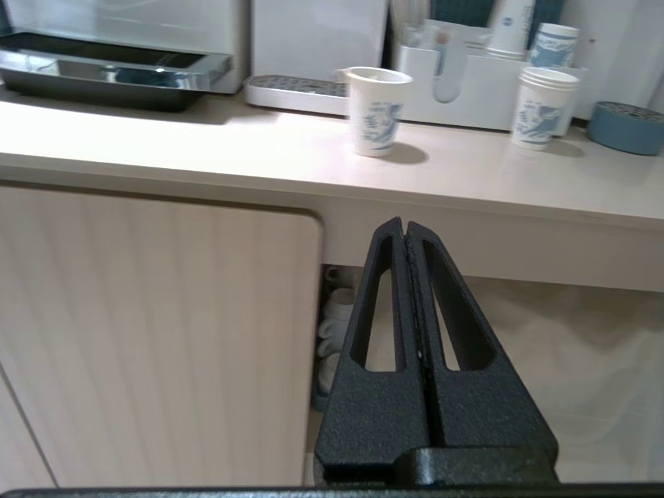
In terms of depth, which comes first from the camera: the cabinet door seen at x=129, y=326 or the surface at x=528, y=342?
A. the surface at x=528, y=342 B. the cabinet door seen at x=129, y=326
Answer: B.
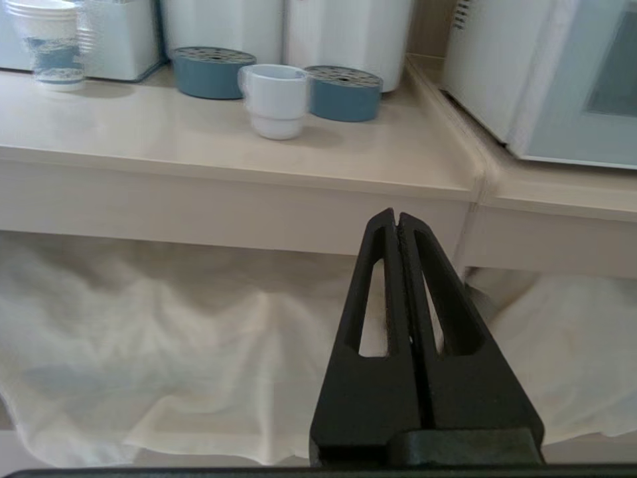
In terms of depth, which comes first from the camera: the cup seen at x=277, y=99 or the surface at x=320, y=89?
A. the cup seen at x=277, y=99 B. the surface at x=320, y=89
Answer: A.
